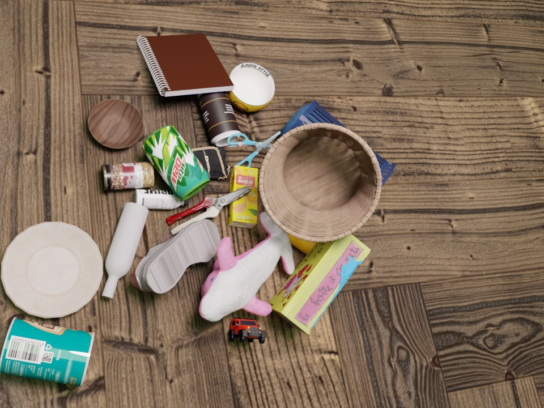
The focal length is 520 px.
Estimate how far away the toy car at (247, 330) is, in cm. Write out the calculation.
Opposite edges: (228, 331), (266, 334)
Actual size ≈ 7.6 cm
Size in the image = √((266 - 228)² + (334 - 331)²) = 38 px
Distance = focal length · actual size / size in the image = 520 · 7.6 / 38 = 104.0 cm
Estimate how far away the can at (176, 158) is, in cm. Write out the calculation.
Opposite edges: (153, 132), (197, 192)
Actual size ≈ 15.6 cm
Size in the image = √((197 - 153)² + (192 - 132)²) = 74 px
Distance = focal length · actual size / size in the image = 520 · 15.6 / 74 = 109.6 cm
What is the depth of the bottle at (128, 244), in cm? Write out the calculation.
Opposite edges: (137, 203), (105, 297)
Actual size ≈ 20.2 cm
Size in the image = √((137 - 105)² + (297 - 203)²) = 99 px
Distance = focal length · actual size / size in the image = 520 · 20.2 / 99 = 106.1 cm
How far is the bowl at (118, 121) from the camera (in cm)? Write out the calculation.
Opposite edges: (87, 124), (143, 124)
Actual size ≈ 12.2 cm
Size in the image = 143 - 87 = 56 px
Distance = focal length · actual size / size in the image = 520 · 12.2 / 56 = 113.3 cm
